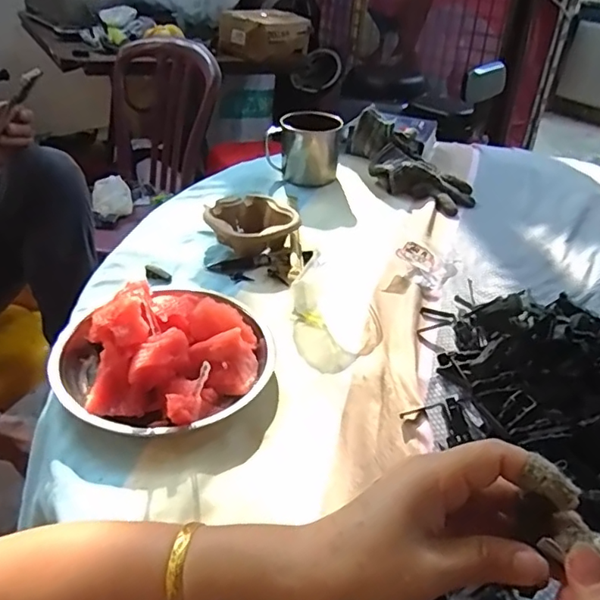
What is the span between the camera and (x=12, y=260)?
1102 millimetres

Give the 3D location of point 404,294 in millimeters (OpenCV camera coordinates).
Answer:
(121, -7, 622)

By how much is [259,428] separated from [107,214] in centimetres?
138.0

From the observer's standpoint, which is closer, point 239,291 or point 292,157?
point 239,291

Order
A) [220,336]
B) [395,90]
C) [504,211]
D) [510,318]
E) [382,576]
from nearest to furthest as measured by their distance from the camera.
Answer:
[382,576], [220,336], [510,318], [504,211], [395,90]

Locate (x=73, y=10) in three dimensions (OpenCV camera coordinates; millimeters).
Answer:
(-909, -1162, 2167)

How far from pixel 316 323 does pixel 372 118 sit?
0.488 m

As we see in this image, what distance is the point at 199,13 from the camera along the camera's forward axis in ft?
7.212

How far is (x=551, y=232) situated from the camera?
0.797 meters

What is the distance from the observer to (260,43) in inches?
77.08

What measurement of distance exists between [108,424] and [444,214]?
588 millimetres

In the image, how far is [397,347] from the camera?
535 mm

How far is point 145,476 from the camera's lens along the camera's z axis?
398 millimetres

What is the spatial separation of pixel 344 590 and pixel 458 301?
432 millimetres

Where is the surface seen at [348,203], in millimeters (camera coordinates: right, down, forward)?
(73, -144, 805)

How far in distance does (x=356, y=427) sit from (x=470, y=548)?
0.702 feet

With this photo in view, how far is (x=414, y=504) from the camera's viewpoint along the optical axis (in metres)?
0.238

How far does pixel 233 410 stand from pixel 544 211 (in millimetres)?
651

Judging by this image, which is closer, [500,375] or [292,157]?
[500,375]

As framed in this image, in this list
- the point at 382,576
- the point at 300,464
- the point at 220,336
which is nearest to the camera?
the point at 382,576

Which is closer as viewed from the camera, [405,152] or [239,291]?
[239,291]

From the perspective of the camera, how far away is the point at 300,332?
55.2 cm

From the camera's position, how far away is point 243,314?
518 mm
